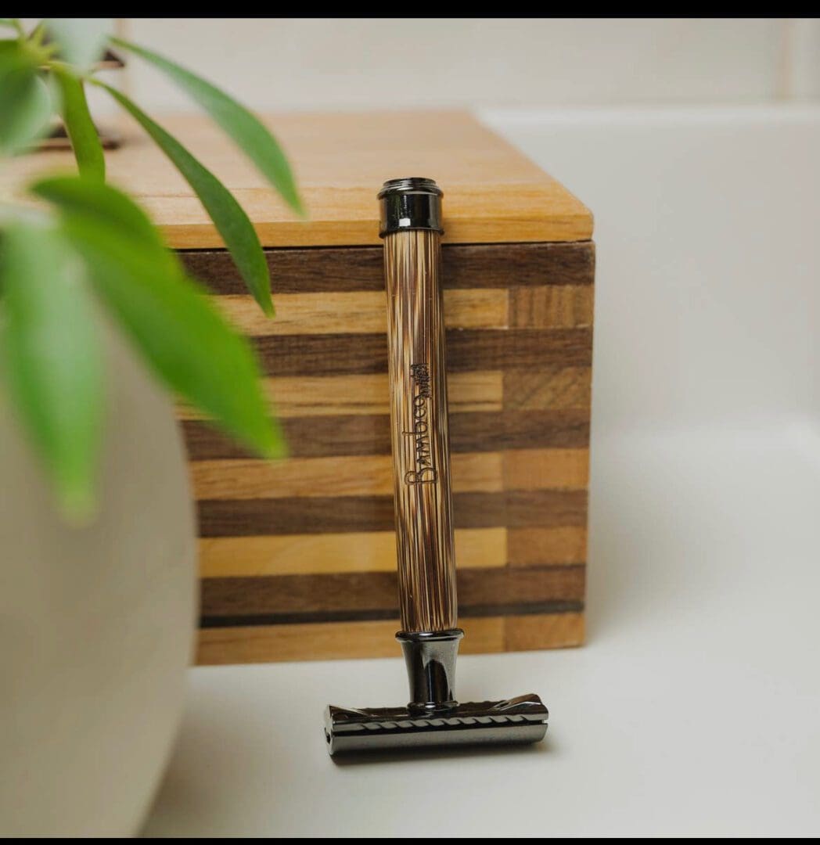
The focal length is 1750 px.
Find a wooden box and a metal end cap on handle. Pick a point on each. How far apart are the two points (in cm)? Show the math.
Wooden box: pixel (337, 391), depth: about 37.0 cm
Metal end cap on handle: pixel (410, 205), depth: about 34.4 cm
Offset in the image plane: about 3.9 cm
Depth offset = 37.0 - 34.4 = 2.6 cm
Total distance = sqrt(offset in the image plane^2 + depth offset^2) = sqrt(3.9^2 + 2.6^2) = 4.7 cm
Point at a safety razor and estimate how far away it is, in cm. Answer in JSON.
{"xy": [426, 508], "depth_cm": 33.8}
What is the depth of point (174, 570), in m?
0.27
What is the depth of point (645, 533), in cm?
44.7
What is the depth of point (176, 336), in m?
0.23
